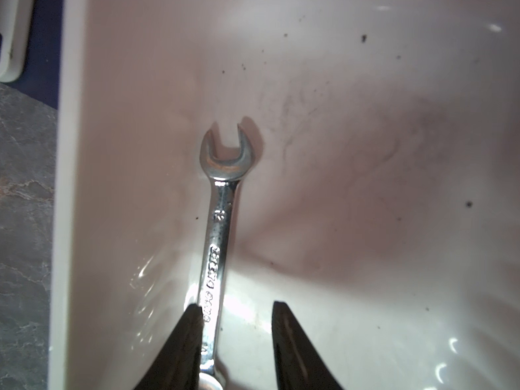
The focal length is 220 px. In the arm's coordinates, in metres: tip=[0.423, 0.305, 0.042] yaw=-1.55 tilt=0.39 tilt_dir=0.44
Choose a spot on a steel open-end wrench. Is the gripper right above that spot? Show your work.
Steel open-end wrench: at (225, 172)
Where the gripper would land: (243, 287)
Error right in the image ≈ -0.009 m
Error up in the image ≈ 0.058 m
Image right, in the arm's axes = (cos(yaw), sin(yaw)) = (cos(-1.55), sin(-1.55)) = (0.021, -1.000)
Image up, in the arm's axes = (-sin(yaw), cos(yaw)) = (1.000, 0.021)
Move = error right × image right + error up × image up = -0.009 × (0.021, -1.000) + 0.058 × (1.000, 0.021) = (0.058, 0.010) m
New position = tip + move = (0.423, 0.305) + (0.058, 0.010) = (0.481, 0.315) m
Length of the move = √(0.058² + 0.010²) = 0.059 m
Lined up (within 0.02 m)? 0.059 ≥ 0.02, so no
